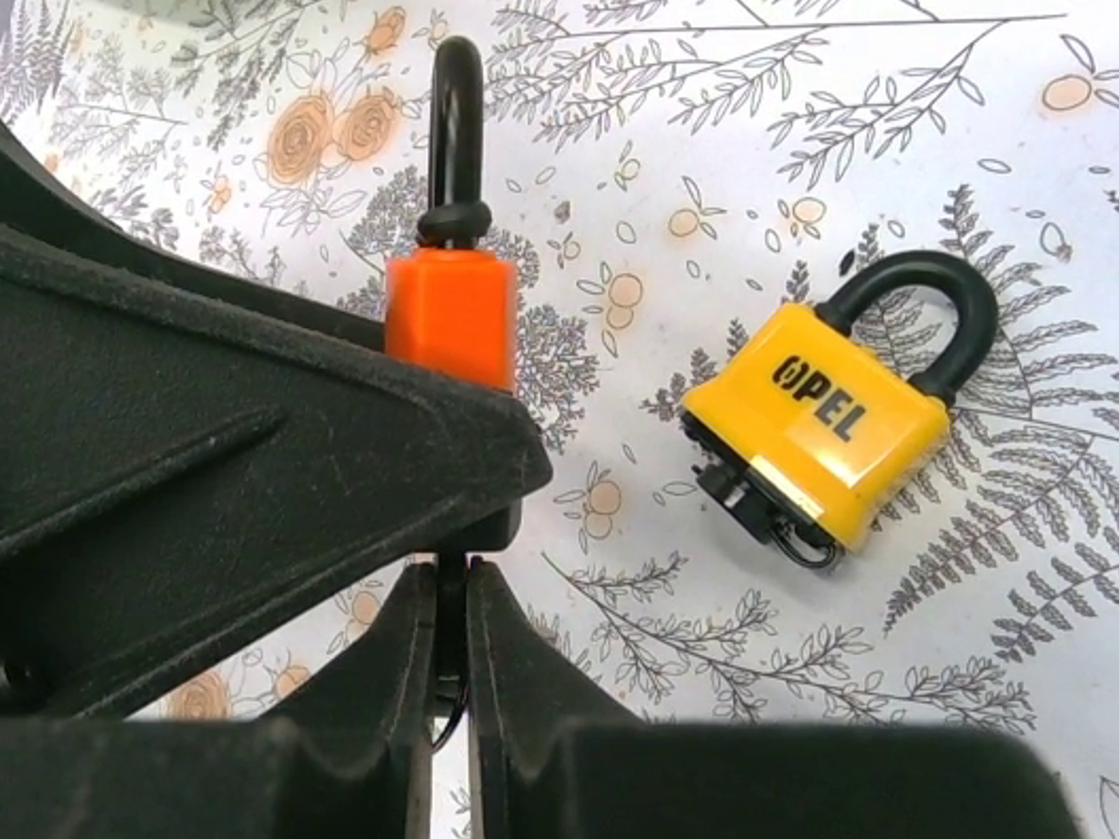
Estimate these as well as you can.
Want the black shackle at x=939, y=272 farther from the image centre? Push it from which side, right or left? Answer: Left.
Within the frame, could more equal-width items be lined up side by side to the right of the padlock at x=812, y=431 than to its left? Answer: No.
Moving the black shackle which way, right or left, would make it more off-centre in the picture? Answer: Right.
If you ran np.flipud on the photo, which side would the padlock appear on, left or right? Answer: Right.
